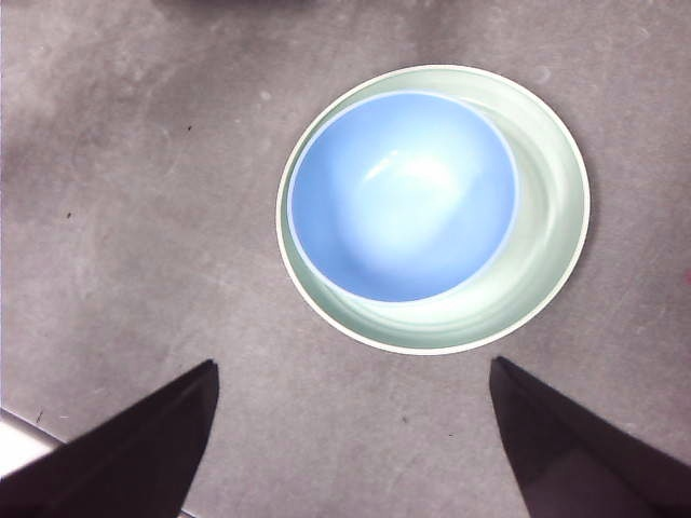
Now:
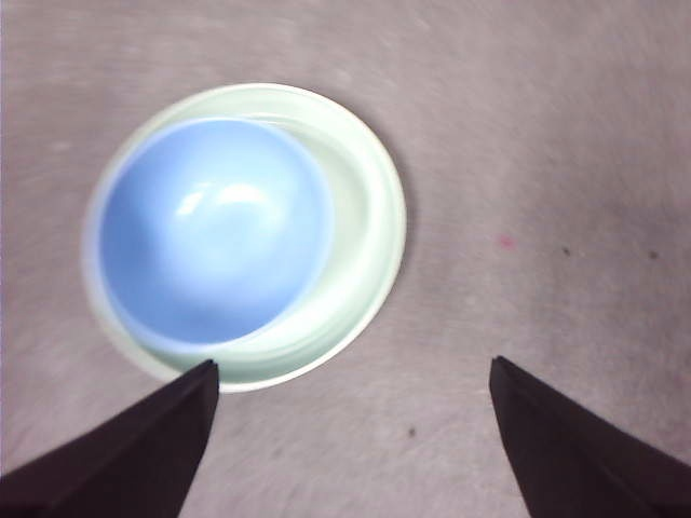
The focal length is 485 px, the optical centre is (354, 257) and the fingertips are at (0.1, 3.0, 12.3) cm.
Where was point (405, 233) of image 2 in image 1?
[582, 244]
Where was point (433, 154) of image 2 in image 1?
[628, 169]
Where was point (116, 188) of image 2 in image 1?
[315, 143]
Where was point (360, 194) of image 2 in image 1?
[540, 195]
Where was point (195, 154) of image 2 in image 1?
[391, 124]
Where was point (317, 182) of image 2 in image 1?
[506, 171]
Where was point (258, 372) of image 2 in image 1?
[402, 339]
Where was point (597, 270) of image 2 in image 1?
out of view
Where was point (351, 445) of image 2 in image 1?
[478, 435]
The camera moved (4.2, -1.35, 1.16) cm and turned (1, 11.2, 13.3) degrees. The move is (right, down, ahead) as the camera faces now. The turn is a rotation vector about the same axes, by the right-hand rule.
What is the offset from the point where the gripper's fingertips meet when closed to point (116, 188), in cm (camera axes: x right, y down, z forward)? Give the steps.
Same point in image 1: (315, 143)
Lens distortion: small
Without the rotation = (315, 143) rotated by (-1, -11.2, -13.3) degrees = (192, 171)
Shift in x = 192 − 116 = 76 px
Pixels from centre = 192 − 354 = -162 px
Depth = (focal length × move right − pixels from centre × move ahead) ÷ shift = (485 × 4.2 − (-162) × 1.16) ÷ 76 = (2037 − (-187.92)) ÷ 76 = 2224.92 ÷ 76 = 29.3 cm
Right of the camera = (x − centre x) × depth ÷ focal length = (116 − 354) × 29.3 ÷ 485 = -14.4 cm
Down from the camera = (y − centre y) × depth ÷ focal length = (188 − 257) × 29.3 ÷ 485 = -4.2 cm
From the fingertips = (right, down, depth) − fingertips = (-14.4, -4.2, 29.3) − (0.1, 3.0, 12.3) = (-14.5, -7.2, 17.0) cm
Is that point where the fingertips would close? no
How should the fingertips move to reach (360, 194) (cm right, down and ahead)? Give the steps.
Same point in image 1: (540, 195)
Lens distortion: small
Without the rotation = (540, 195) rotated by (-1, -11.2, -13.3) degrees = (421, 178)
Shift in x = 421 − 360 = 61 px
Pixels from centre = 421 − 354 = 67 px
Depth = (focal length × move right − pixels from centre × move ahead) ÷ shift = (485 × 4.2 − 67 × 1.16) ÷ 61 = (2037 − 77.72) ÷ 61 = 1959.28 ÷ 61 = 32.1 cm
Right of the camera = (x − centre x) × depth ÷ focal length = (360 − 354) × 32.1 ÷ 485 = 0.4 cm
Down from the camera = (y − centre y) × depth ÷ focal length = (194 − 257) × 32.1 ÷ 485 = -4.2 cm
From the fingertips = (right, down, depth) − fingertips = (0.4, -4.2, 32.1) − (0.1, 3.0, 12.3) = (0.3, -7.2, 19.8) cm
Is that point where the fingertips would close? no
